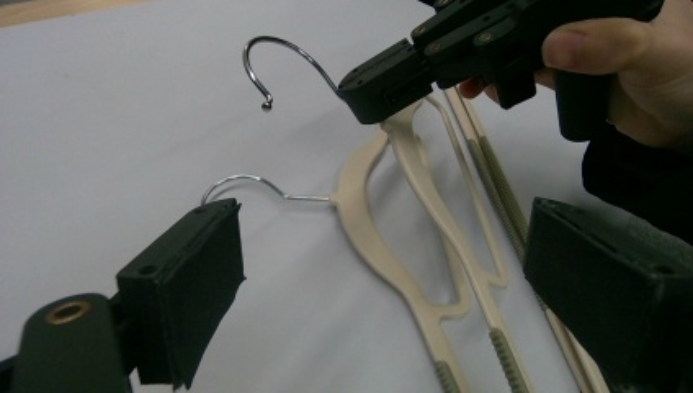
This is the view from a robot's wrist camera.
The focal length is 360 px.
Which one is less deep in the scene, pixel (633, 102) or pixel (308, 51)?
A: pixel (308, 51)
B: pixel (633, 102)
B
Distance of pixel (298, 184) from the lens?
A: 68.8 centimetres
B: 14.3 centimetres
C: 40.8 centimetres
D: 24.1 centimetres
D
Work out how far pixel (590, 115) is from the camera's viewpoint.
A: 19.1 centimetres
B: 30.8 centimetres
A
